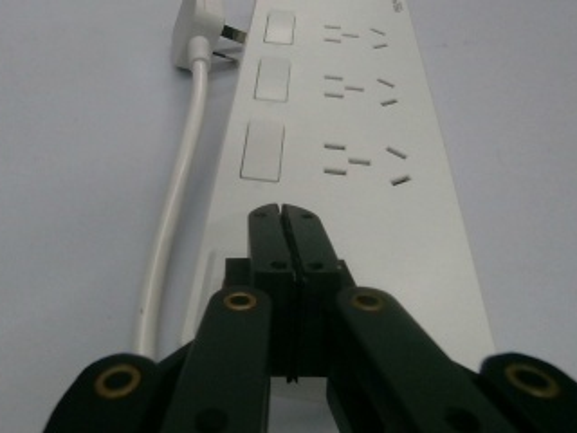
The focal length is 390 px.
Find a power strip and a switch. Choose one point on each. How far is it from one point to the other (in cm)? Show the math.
Power strip: pixel (334, 150), depth ~ 14.7 cm
Switch: pixel (262, 157), depth ~ 14.3 cm
Offset in the image plane ~ 2.7 cm
Depth offset = 14.7 - 14.3 = 0.4 cm
Total distance = sqrt(offset in the image plane**2 + depth offset**2) = sqrt(2.7**2 + 0.4**2) = 2.7 cm
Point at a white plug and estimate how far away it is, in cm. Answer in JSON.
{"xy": [199, 27], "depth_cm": 19.0}
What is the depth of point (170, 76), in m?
0.212
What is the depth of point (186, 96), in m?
0.202
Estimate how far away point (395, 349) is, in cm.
6.0
